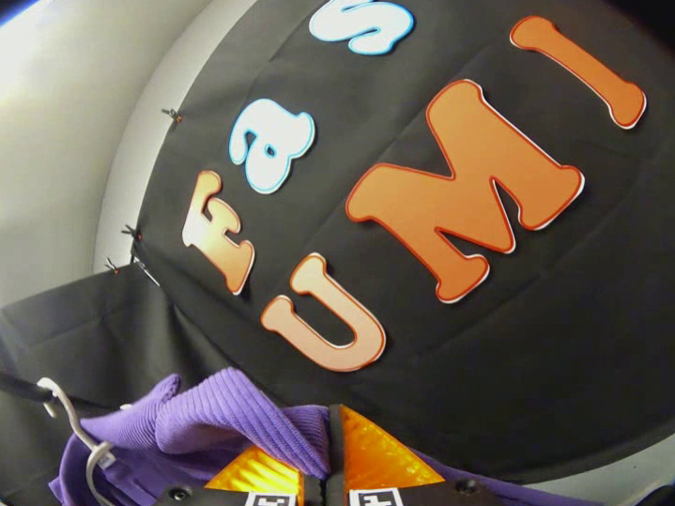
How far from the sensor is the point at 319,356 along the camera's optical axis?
0.765 meters

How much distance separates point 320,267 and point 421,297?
234mm

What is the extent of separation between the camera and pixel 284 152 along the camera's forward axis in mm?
678

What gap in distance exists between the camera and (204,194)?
2.795 feet

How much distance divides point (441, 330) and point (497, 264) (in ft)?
0.657

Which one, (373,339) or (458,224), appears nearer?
(458,224)

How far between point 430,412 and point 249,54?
1261 mm

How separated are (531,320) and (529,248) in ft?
0.549

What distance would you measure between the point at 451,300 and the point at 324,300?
29.0 cm

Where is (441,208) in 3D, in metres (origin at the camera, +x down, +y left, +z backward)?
(-0.093, -0.189, -0.521)

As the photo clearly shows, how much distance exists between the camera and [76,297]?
2.679ft

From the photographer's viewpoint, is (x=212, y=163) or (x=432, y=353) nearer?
(x=432, y=353)

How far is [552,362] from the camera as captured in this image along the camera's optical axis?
0.495m

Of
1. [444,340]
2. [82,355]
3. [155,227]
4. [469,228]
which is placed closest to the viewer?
[469,228]

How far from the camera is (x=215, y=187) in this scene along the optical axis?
823 millimetres

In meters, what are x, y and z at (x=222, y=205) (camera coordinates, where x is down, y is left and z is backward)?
(-0.163, 0.331, -0.818)

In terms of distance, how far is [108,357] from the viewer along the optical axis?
0.784 m

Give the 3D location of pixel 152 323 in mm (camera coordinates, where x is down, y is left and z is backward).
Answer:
(299, 720, -986)

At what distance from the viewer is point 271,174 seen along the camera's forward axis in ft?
2.332

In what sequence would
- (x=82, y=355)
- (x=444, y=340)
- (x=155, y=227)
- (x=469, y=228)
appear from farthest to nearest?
(x=155, y=227) → (x=82, y=355) → (x=444, y=340) → (x=469, y=228)

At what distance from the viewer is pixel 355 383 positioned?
0.759 m

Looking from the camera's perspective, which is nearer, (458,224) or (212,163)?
(458,224)

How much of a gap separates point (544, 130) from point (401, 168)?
0.942ft
